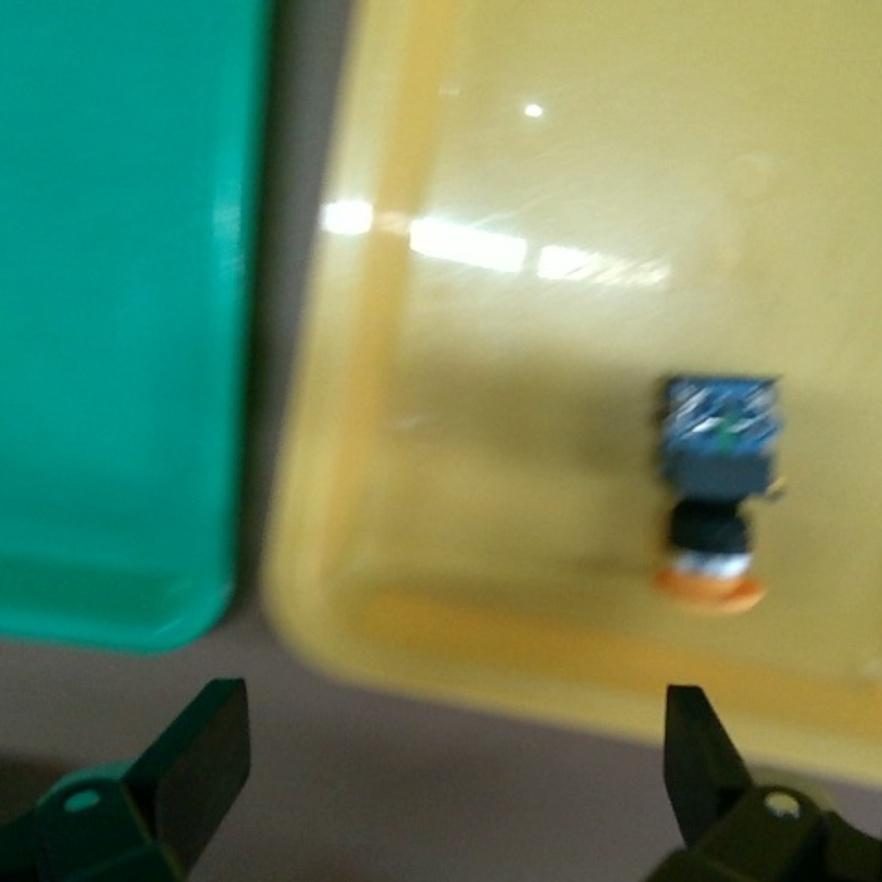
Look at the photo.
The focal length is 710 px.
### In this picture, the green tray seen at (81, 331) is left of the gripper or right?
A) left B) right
A)

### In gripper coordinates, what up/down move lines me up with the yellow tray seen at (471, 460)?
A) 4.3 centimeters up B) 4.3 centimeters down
A)

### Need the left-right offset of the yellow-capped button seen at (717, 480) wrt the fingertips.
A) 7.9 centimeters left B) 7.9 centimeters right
B)

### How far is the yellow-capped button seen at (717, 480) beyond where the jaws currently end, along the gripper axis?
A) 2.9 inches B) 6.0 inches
A)

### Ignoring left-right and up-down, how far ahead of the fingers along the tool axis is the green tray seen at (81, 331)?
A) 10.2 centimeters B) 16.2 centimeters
A)

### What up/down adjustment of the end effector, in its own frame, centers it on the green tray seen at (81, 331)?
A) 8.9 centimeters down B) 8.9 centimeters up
B)

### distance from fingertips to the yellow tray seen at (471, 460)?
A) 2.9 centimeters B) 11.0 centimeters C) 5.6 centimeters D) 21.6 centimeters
B)

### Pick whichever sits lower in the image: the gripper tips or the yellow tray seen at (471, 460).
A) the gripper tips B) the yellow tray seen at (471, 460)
A)

